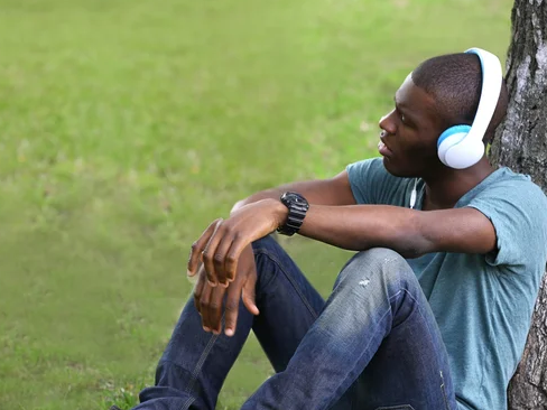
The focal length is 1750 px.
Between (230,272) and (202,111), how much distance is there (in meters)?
12.4

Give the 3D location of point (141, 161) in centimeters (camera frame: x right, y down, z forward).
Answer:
(-120, -39, 1591)

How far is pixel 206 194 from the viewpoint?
14.7 meters

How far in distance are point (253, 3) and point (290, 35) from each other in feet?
5.88

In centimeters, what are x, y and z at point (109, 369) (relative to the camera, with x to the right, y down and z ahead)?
(-85, 85, 907)

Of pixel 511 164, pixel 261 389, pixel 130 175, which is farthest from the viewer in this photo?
pixel 130 175

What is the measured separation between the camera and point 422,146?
591cm

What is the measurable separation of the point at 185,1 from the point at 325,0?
184cm

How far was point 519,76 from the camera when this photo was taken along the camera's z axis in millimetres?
6627

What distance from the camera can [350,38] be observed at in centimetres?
2049

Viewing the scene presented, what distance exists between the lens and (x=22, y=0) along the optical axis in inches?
896

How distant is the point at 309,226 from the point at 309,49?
14.7m

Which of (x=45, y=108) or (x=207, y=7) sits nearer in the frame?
(x=45, y=108)

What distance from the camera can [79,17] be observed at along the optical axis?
2192 centimetres

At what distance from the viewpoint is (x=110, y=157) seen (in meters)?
16.1

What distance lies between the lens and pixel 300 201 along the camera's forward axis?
17.5 ft

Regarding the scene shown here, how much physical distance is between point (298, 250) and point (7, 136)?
4.93 meters

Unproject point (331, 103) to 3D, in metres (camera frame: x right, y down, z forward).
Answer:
(0.58, -1.02, 17.54)

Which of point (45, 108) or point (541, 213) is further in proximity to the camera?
point (45, 108)

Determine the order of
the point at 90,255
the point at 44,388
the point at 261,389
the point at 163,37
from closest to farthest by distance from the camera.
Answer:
the point at 261,389 < the point at 44,388 < the point at 90,255 < the point at 163,37

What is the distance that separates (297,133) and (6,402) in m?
8.48

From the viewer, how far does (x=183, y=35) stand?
20998 millimetres
